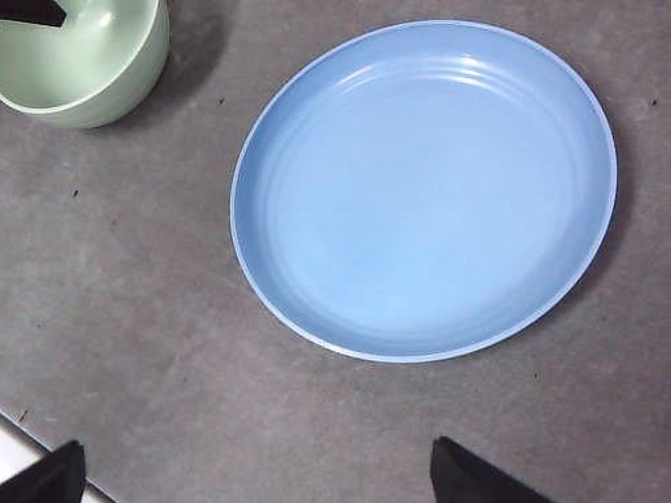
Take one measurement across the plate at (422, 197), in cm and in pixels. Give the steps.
Physical size ≈ 19.8 cm
Opposite edges: (232, 191), (614, 191)
Size in the image = 614 - 232 = 382 px
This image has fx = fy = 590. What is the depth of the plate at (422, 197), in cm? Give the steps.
Distance from the camera = focal length × physical size / size in the image = 590 × 19.8 / 382 = 30.6 cm
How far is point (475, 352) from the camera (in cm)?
30.9
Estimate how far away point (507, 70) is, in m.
0.332
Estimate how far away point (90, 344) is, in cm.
38.7
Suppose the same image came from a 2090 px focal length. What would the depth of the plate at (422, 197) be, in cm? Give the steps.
Distance from the camera = focal length × physical size / size in the image = 2090 × 19.8 / 382 = 108.3 cm
